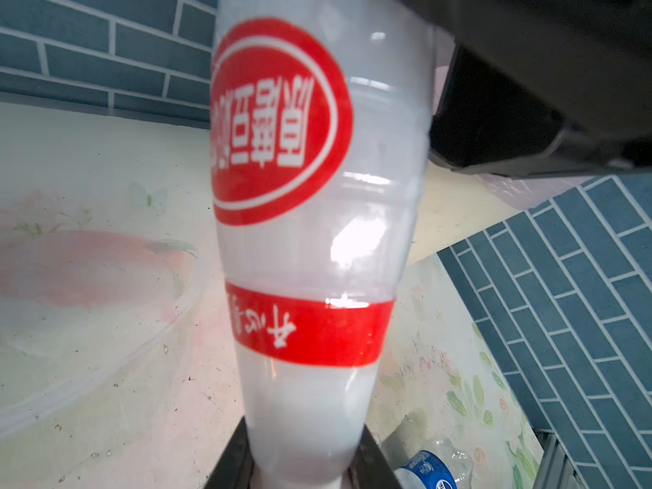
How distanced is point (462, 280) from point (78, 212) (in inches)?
29.48

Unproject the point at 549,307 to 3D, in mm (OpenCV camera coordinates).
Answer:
(452, 123, 599)

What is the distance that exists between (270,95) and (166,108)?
16.90 inches

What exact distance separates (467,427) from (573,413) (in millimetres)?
305

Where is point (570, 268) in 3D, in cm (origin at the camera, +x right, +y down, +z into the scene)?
(46.3, 4.6, 56.9)

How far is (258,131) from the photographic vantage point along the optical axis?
0.052m

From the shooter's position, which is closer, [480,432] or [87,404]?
[87,404]

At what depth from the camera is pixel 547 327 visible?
1.989 ft

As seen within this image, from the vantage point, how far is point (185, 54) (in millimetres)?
341

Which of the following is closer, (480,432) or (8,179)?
(8,179)

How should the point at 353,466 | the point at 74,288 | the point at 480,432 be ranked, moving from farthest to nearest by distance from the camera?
the point at 480,432, the point at 74,288, the point at 353,466

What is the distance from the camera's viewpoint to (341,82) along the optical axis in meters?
0.051

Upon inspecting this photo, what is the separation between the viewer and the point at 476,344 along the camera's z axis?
604 millimetres

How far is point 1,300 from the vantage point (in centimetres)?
19.4

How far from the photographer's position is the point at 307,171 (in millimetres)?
52

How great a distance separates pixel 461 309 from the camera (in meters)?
0.631

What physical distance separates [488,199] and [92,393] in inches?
13.92

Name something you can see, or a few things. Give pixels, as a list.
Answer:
- bottle (312, 253)
- clear plastic dish (45, 339)
